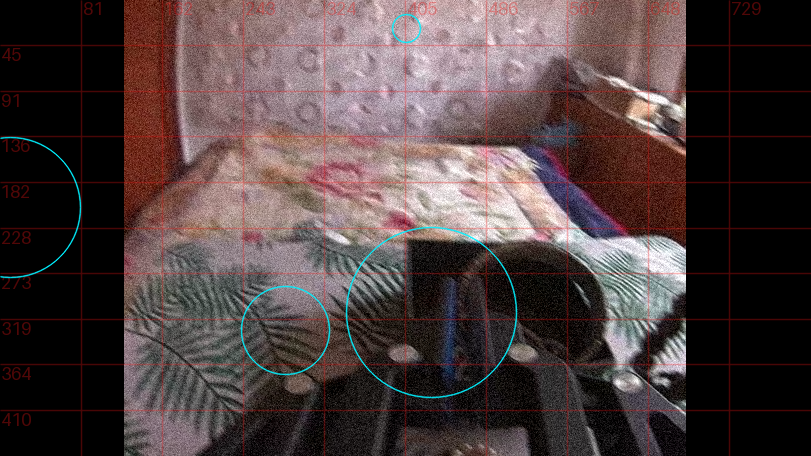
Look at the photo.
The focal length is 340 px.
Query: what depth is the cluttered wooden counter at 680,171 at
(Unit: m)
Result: It's 1.06m away.
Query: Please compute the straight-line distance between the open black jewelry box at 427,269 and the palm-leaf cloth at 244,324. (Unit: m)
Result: Close to 0.16m.
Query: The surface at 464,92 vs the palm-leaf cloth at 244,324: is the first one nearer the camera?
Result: no
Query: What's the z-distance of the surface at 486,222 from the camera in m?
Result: 0.93m, roughly.
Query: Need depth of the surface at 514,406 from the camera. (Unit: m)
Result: About 0.06m from the camera.
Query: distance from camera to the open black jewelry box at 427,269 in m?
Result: 0.27m.
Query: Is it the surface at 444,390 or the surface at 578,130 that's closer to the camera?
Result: Looks like the surface at 444,390.
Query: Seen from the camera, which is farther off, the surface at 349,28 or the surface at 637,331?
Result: I'd go with the surface at 349,28.
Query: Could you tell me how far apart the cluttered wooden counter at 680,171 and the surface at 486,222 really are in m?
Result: Somewhere around 0.97m.
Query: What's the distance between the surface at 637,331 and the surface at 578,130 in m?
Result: ~1.78m
